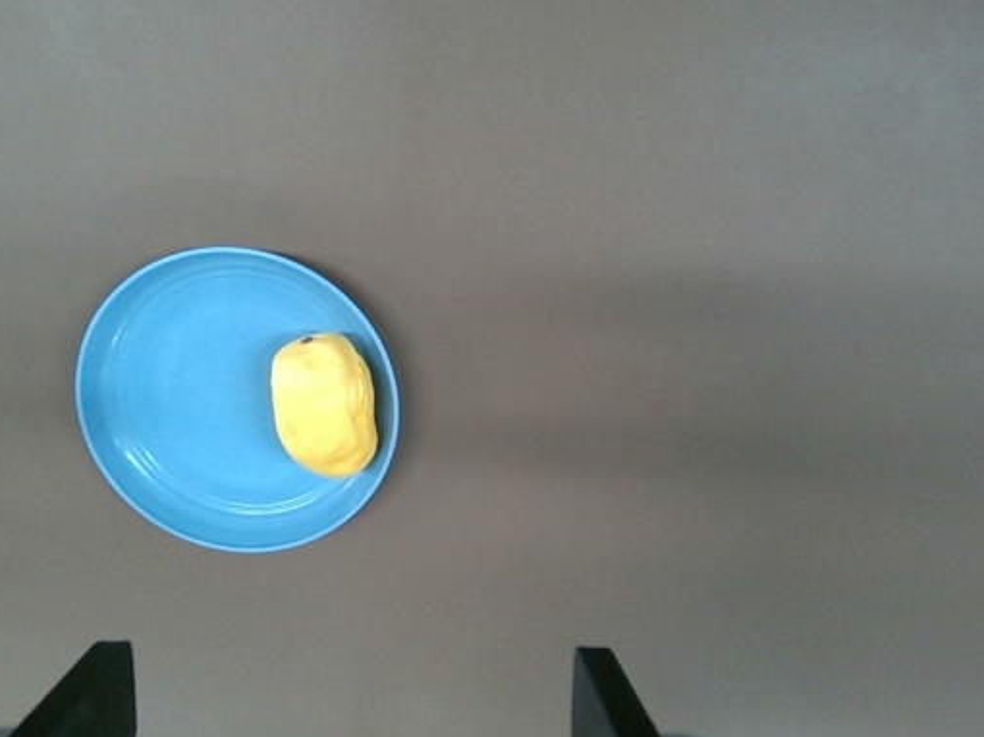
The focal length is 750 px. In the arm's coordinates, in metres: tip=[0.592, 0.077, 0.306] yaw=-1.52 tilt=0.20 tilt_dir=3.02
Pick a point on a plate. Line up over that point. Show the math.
Plate: at (164, 396)
Going straight down, the gripper lands at: (404, 333)
Offset right in the image ~ -0.152 m
Offset up in the image ~ -0.039 m
Image right, in the arm's axes = (cos(yaw), sin(yaw)) = (cos(-1.52), sin(-1.52)) = (0.051, -0.999)
Image up, in the arm's axes = (-sin(yaw), cos(yaw)) = (0.999, 0.051)
Move = offset right * image right + offset up * image up = -0.152 * (0.051, -0.999) + (-0.039) * (0.999, 0.051) = (-0.047, 0.150) m
New position = tip + move = (0.592, 0.077) + (-0.047, 0.150) = (0.545, 0.227) m
Distance to move = sqrt((-0.047)**2 + 0.150**2) = 0.157 m
Lined up before moving (within 0.02 m)? 0.157 >= 0.02, so no
